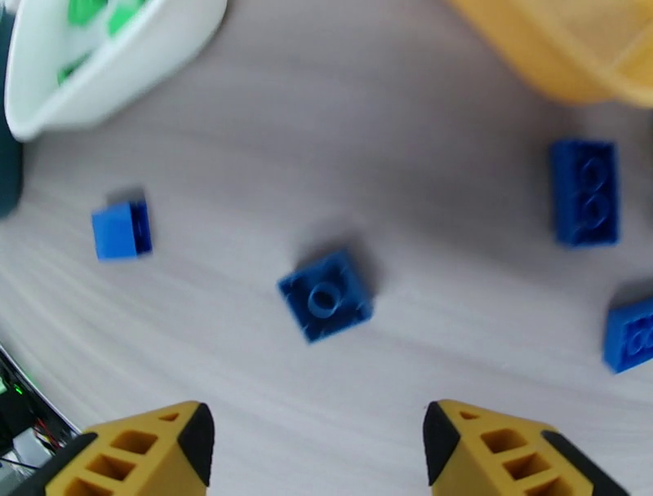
Using the blue lego at (327, 297) as the anchor, say whether the blue brick at (586, 181) is right or left of it in the image. Format: JSON
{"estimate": "right"}
i'm wondering: would 10 cm forward leave the fingertips short of the blue brick at (586, 181)? Format: JSON
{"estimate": false}
